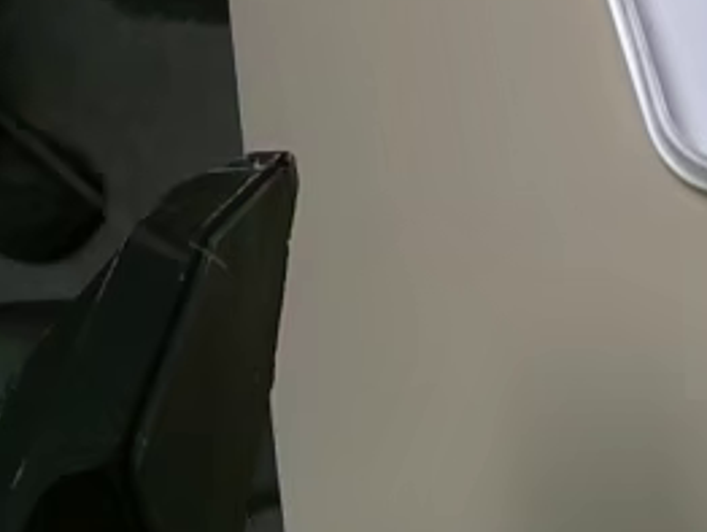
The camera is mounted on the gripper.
> By how much does the camera's distance to the point at (222, 147) exceed its distance to the point at (430, 473)?
Options: 218 cm | 339 cm | 140 cm | 90 cm
90 cm
> please estimate depth for the point at (554, 309)
Options: 23 cm | 13 cm
23 cm
> What's the distance to the point at (395, 149) from the camera position?
Options: 24 cm | 43 cm
24 cm
